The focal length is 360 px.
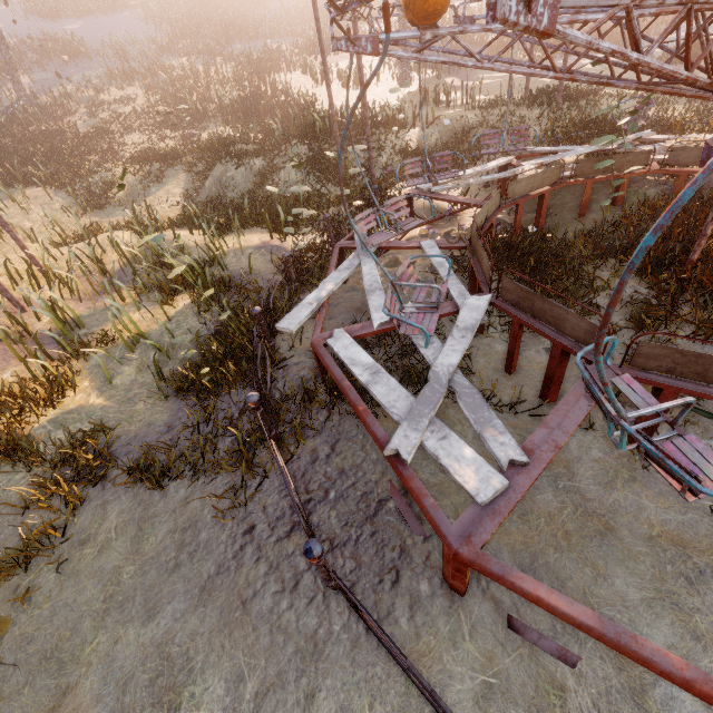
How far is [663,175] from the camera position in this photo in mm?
8617

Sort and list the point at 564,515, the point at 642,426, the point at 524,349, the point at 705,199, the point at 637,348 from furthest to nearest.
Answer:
the point at 705,199 → the point at 524,349 → the point at 564,515 → the point at 637,348 → the point at 642,426

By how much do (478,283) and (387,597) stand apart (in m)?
4.40

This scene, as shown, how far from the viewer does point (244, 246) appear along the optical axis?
10.3m

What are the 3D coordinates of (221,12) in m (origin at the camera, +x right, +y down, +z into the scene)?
(-13.81, -35.07, 36.38)

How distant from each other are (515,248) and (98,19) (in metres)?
54.7

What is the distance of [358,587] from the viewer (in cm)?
345

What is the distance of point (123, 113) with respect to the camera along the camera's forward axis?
72.2 ft

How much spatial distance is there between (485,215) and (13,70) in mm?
31820

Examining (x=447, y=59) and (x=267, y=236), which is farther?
(x=267, y=236)

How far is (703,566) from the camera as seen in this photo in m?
3.21

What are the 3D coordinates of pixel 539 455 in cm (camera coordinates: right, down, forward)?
(166, 89, 322)

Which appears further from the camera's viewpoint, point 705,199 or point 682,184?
point 682,184

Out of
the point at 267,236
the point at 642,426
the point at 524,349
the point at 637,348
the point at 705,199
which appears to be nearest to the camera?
the point at 642,426

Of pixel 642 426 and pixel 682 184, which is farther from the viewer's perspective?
pixel 682 184

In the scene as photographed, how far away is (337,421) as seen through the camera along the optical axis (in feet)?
16.5

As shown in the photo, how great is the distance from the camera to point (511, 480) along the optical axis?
10.1ft

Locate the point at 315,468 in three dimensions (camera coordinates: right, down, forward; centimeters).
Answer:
(-51, 141, 450)

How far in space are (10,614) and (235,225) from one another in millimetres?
9011

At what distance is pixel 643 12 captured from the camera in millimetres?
3572

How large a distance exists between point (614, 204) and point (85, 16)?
189 feet

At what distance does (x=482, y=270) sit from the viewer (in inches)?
217

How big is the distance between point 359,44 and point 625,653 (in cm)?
538
